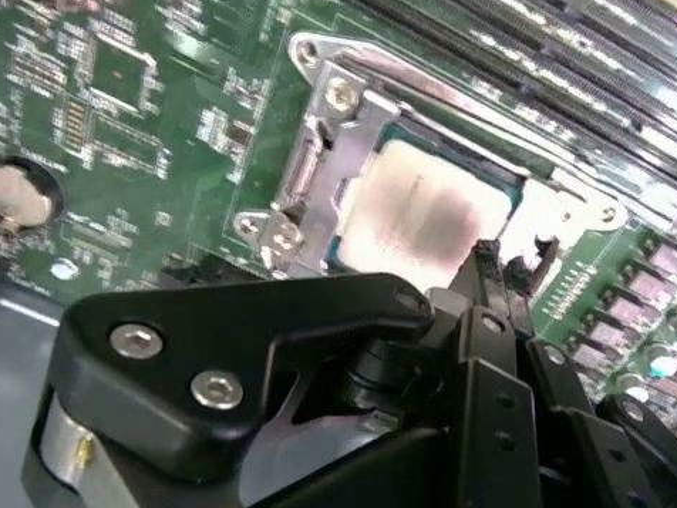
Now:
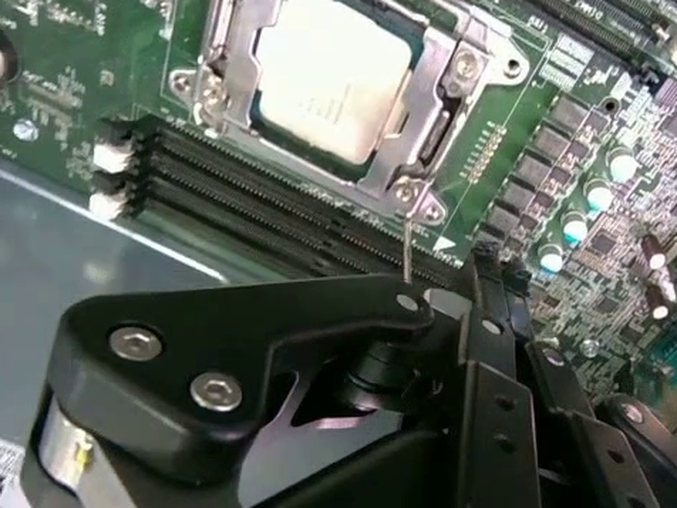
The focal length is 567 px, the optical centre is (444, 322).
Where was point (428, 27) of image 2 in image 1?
[528, 178]
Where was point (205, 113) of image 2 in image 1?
[275, 257]
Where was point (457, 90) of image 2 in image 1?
[549, 234]
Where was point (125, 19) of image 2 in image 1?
[191, 163]
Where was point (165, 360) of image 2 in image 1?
on the gripper
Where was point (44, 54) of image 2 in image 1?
[95, 196]
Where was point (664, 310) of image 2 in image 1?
out of view
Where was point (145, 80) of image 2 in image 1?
[206, 221]
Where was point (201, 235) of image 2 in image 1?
hidden
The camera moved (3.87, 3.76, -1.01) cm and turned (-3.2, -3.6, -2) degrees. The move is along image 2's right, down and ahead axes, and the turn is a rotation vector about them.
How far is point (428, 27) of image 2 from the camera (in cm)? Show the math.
Match in image 1: (528, 178)
Lens distortion: small
Corrected for the turn = (528, 178) rotated by (3.2, 3.6, 2) degrees = (572, 146)
Parallax in x = 572 - 428 = 144 px
Pixels from centre = 572 - 444 = 128 px
Depth = (focal length * move right - pixels from centre * move ahead) / parallax = (567 * 3.87 - 128 * (-1.01)) / 144 = (2194.29 - (-129.28)) / 144 = 2323.57 / 144 = 16.1 cm
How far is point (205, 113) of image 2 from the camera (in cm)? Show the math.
Match in image 1: (275, 257)
Lens distortion: small
Corrected for the turn = (275, 257) rotated by (3.2, 3.6, 2) degrees = (315, 221)
Parallax in x = 315 - 205 = 110 px
Pixels from centre = 315 - 444 = -129 px
Depth = (focal length * move right - pixels from centre * move ahead) / parallax = (567 * 3.87 - (-129) * (-1.01)) / 110 = (2194.29 - 130.29) / 110 = 2064 / 110 = 18.8 cm
